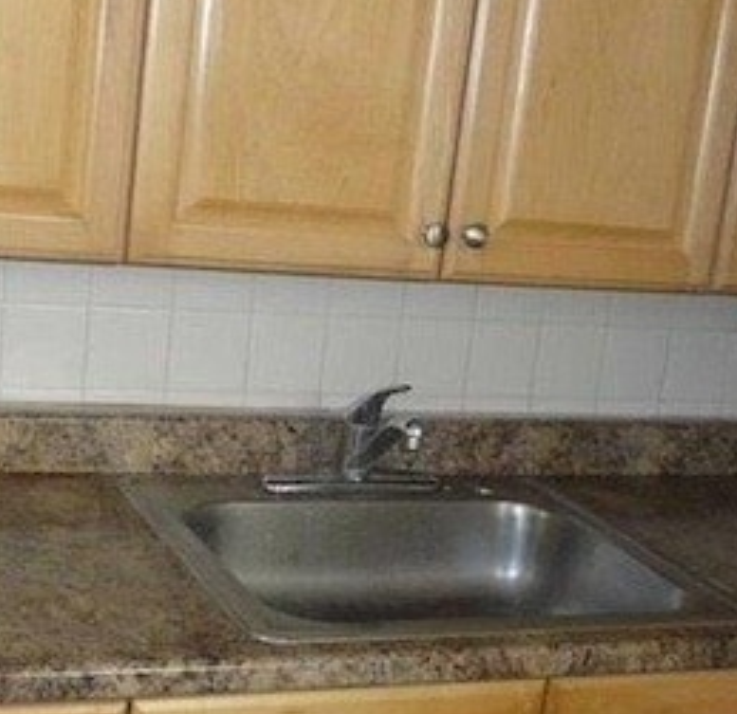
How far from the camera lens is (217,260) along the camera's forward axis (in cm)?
175

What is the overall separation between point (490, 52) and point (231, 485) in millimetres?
655

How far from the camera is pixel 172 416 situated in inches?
80.6

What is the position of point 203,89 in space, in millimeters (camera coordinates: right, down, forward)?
(-177, -286, 1705)

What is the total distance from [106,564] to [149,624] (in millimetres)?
172

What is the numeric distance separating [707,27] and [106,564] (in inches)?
37.0

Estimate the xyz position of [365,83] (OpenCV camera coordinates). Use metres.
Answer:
(0.00, -0.30, 1.76)

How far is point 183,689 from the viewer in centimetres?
148

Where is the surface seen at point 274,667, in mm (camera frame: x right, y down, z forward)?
(-91, 299, 1495)

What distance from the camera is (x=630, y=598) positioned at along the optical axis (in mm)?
1946

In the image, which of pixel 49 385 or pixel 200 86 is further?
pixel 49 385

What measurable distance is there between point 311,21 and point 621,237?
47 centimetres

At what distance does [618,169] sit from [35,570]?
825 mm

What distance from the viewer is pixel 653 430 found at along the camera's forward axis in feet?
7.53

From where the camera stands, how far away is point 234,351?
2112 mm

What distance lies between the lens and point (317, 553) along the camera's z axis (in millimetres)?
2064

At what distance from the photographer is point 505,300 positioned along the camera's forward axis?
223 centimetres

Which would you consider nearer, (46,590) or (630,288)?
(46,590)

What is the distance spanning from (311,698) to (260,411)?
2.12 ft

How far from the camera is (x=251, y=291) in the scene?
2105 millimetres

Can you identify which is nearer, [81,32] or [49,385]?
[81,32]
